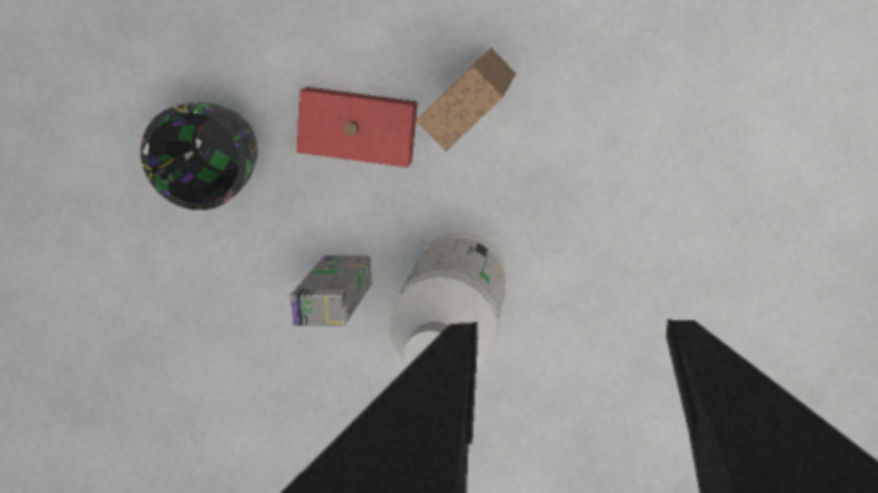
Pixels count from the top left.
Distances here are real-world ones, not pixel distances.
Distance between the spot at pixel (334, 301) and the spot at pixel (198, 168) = 5.4 inches
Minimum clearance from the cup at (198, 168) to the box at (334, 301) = 2.5 inches
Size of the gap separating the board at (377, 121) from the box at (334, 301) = 2.6 inches
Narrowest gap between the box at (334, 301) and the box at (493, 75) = 4.5 inches
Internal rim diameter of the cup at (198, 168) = 2.2 inches
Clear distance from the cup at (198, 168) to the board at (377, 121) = 0.9 inches
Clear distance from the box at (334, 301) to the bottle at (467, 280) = 1.2 inches
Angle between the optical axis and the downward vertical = 20 degrees
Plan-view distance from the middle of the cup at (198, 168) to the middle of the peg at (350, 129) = 3.5 inches
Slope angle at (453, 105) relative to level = 0 degrees
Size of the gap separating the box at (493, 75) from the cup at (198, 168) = 4.5 inches
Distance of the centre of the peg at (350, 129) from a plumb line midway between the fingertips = 5.5 inches
